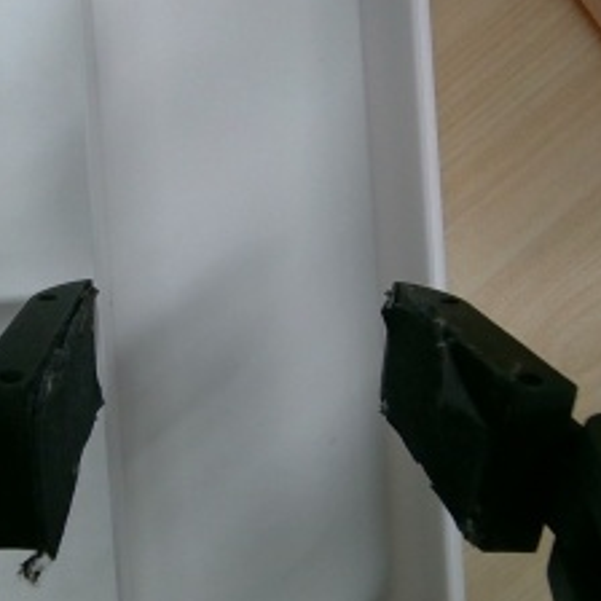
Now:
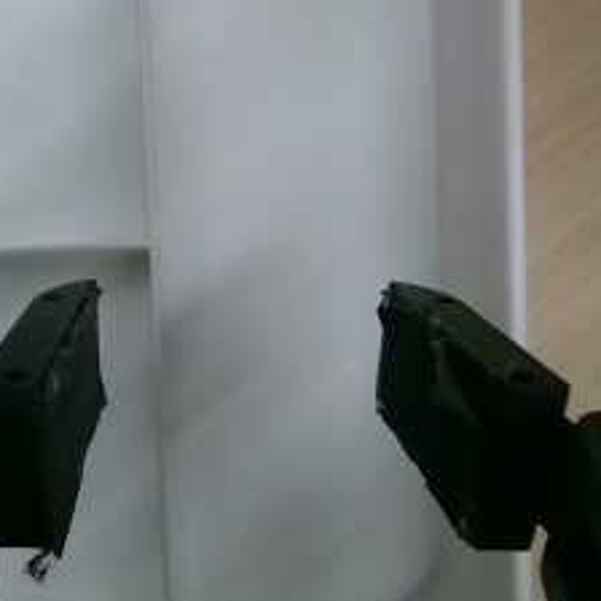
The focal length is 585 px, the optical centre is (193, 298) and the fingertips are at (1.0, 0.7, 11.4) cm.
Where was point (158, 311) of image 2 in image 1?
[111, 340]
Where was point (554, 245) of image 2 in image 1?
[485, 278]
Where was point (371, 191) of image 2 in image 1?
[313, 222]
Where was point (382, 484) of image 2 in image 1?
[344, 496]
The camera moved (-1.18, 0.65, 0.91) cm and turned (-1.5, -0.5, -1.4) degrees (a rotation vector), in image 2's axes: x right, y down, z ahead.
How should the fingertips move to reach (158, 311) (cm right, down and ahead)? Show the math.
In image 1: (111, 340)
Lens distortion: small
Without the rotation = (111, 340) rotated by (1.5, 0.5, 1.4) degrees = (116, 323)
Parallax in x = 116 - 158 = -42 px
Pixels from centre = 116 - 193 = -77 px
Depth = (focal length * move right - pixels from centre * move ahead) / parallax = (585 * (-1.18) - (-77) * 0.91) / (-42) = (-690.3 - (-70.07)) / (-42) = -620.23 / (-42) = 14.8 cm
Right of the camera = (x - centre x) * depth / focal length = (158 - 193) * 14.8 / 585 = -0.9 cm
Down from the camera = (y - centre y) * depth / focal length = (311 - 298) * 14.8 / 585 = 0.3 cm
From the fingertips = (right, down, depth) - fingertips = (-0.9, 0.3, 14.8) - (1.0, 0.7, 11.4) = (-1.9, -0.4, 3.4) cm
Is that point where the fingertips would close? no
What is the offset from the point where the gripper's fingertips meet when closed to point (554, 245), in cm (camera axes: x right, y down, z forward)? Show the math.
In image 1: (485, 278)
Lens distortion: small
Without the rotation = (485, 278) rotated by (1.5, 0.5, 1.4) degrees = (492, 270)
Parallax in x = 492 - 554 = -62 px
Pixels from centre = 492 - 193 = 299 px
Depth = (focal length * move right - pixels from centre * move ahead) / parallax = (585 * (-1.18) - 299 * 0.91) / (-62) = (-690.3 - 272.09) / (-62) = -962.39 / (-62) = 15.5 cm
Right of the camera = (x - centre x) * depth / focal length = (554 - 193) * 15.5 / 585 = 9.6 cm
Down from the camera = (y - centre y) * depth / focal length = (245 - 298) * 15.5 / 585 = -1.4 cm
From the fingertips = (right, down, depth) - fingertips = (9.6, -1.4, 15.5) - (1.0, 0.7, 11.4) = (8.6, -2.1, 4.1) cm
Is that point where the fingertips would close? no
